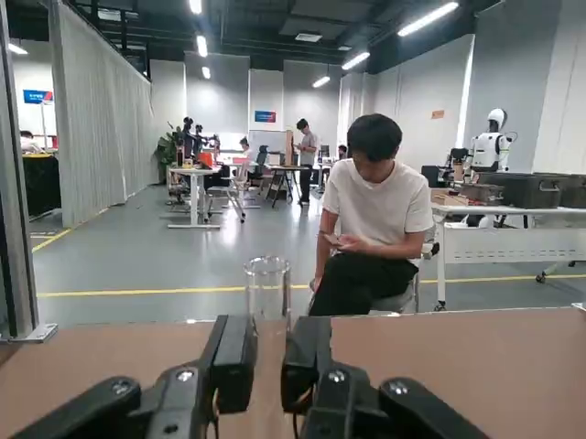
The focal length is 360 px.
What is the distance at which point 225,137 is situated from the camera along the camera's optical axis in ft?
21.631

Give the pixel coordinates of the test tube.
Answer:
(266,289)

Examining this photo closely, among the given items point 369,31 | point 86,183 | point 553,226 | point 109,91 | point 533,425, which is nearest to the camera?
point 533,425

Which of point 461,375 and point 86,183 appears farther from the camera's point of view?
point 86,183

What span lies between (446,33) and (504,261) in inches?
180.67

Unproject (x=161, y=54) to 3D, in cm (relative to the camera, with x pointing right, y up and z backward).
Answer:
(-239.0, 301.5, -626.3)

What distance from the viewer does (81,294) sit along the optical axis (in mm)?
2462

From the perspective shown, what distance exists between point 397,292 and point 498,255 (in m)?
1.419

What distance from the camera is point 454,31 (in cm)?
543.4

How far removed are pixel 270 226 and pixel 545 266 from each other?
3087mm

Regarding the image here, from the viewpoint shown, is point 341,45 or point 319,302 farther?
point 341,45

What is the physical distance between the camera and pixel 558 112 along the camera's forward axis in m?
4.044

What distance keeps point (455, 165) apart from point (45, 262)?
452.8 cm

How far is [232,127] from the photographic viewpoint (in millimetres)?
6568

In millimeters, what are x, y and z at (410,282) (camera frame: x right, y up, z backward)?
(514, -264, -1583)

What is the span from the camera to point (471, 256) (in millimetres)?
2485

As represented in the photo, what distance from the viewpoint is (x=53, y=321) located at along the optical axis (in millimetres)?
2080

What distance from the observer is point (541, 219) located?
2760 millimetres

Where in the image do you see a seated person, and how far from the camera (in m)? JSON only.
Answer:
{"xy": [371, 220], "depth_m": 1.489}
